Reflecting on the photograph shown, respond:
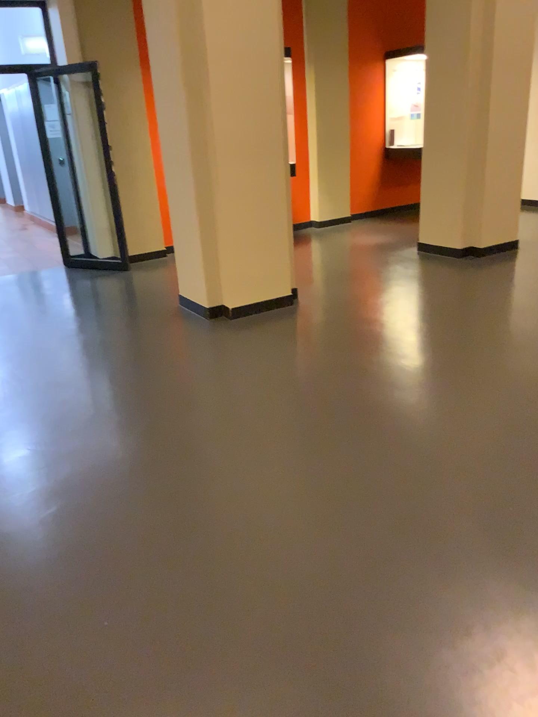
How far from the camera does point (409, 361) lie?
3.51 metres

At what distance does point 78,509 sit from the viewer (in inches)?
92.6

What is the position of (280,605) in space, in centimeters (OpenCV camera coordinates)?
(4, 78, 182)

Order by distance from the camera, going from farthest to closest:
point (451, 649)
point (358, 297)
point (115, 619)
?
1. point (358, 297)
2. point (115, 619)
3. point (451, 649)

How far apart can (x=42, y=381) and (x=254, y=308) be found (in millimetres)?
1726

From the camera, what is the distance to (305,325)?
167 inches

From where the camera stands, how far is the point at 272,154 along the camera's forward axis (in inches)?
171

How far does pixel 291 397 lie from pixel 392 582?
1.40 m

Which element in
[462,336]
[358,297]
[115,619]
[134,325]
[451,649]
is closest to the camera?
[451,649]

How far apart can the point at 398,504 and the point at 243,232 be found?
2646 mm

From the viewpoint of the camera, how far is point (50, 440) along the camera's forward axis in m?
2.91

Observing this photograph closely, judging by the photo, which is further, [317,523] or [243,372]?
[243,372]

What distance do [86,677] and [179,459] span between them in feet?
3.69

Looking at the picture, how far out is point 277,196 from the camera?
4453mm

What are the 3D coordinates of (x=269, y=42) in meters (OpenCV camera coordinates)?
(0.01, -2.12, 4.08)

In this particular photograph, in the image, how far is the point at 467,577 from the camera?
1.88 metres

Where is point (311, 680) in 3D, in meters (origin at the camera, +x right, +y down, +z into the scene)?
(0.11, 0.87, 1.57)

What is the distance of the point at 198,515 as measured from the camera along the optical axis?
7.45 feet

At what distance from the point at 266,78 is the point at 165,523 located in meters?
3.18

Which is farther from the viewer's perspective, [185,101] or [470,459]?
[185,101]

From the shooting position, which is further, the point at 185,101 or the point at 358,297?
the point at 358,297

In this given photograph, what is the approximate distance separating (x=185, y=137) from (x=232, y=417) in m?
2.17

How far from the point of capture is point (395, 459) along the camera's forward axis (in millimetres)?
2537
